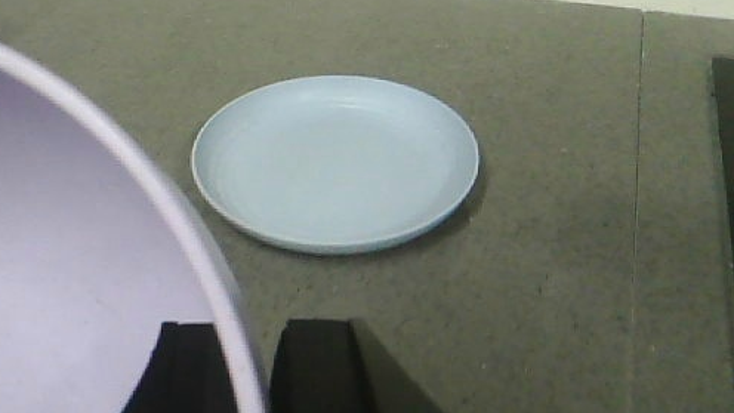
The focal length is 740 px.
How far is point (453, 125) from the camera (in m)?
0.61
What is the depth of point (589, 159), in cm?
60.1
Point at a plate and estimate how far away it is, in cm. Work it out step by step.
Pixel: (332, 165)
Opposite edges: (191, 165), (477, 165)
Span in the image = 477 - 191 = 286 px
Physical span ≈ 22.0 cm
Distance from the camera = focal length × physical span / span in the image = 740 × 22.0 / 286 = 56.9 cm
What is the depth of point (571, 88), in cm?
68.9
